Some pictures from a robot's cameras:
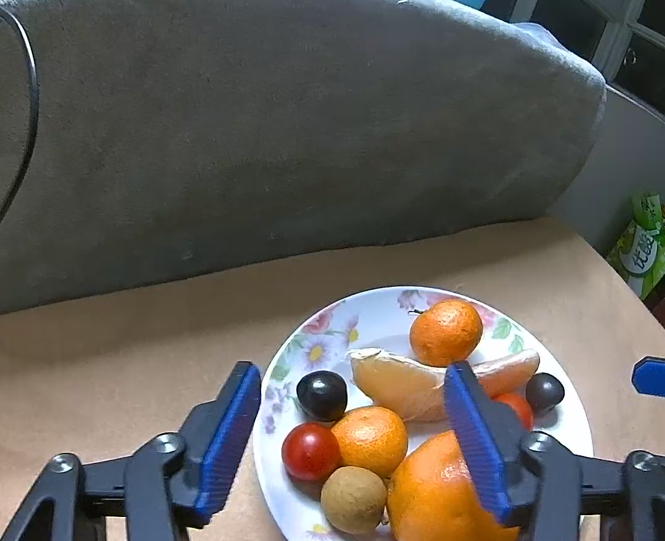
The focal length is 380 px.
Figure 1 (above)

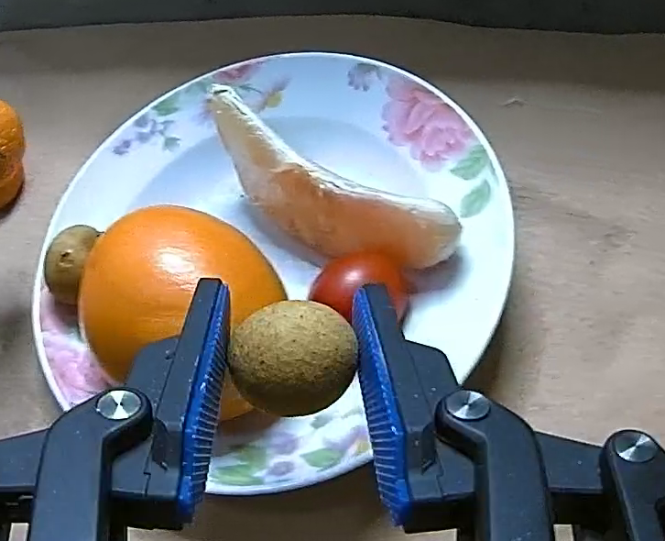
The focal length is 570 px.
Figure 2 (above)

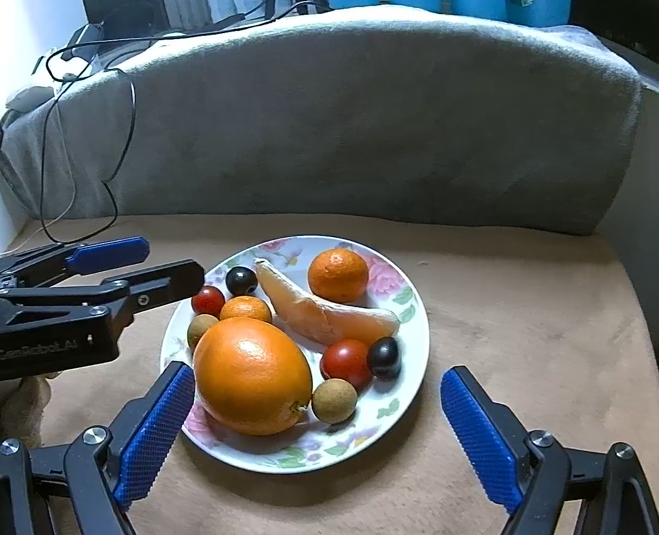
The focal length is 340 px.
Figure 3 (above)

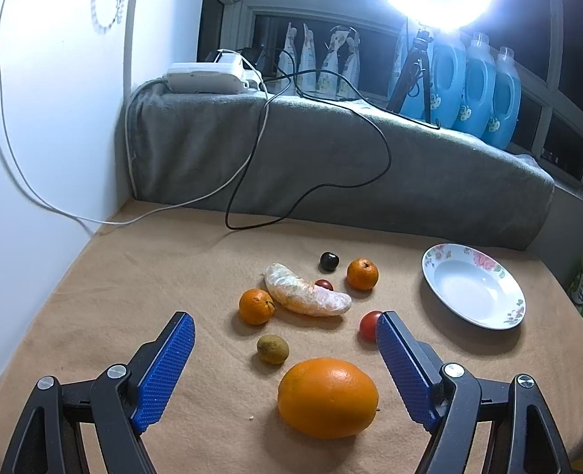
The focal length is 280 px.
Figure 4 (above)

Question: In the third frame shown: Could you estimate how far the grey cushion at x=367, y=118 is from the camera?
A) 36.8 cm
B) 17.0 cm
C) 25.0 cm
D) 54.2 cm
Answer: C)

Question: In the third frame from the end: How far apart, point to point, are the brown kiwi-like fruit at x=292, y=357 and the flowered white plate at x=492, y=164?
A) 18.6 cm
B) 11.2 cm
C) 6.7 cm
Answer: B)

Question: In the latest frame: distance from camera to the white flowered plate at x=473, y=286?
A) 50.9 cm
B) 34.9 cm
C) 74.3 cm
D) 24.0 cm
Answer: B)

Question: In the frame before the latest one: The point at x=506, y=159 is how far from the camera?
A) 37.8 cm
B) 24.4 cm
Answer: B)

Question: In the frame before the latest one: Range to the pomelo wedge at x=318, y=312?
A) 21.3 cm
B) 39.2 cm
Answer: A)

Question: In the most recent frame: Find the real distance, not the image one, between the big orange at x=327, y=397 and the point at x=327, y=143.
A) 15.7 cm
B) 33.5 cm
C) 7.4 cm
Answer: B)

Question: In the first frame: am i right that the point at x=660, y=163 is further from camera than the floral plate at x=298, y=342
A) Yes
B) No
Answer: A)

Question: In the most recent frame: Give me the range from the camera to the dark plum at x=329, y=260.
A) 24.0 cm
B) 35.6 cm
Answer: B)

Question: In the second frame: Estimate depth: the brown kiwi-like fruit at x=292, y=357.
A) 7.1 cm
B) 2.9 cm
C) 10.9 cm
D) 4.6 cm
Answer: C)

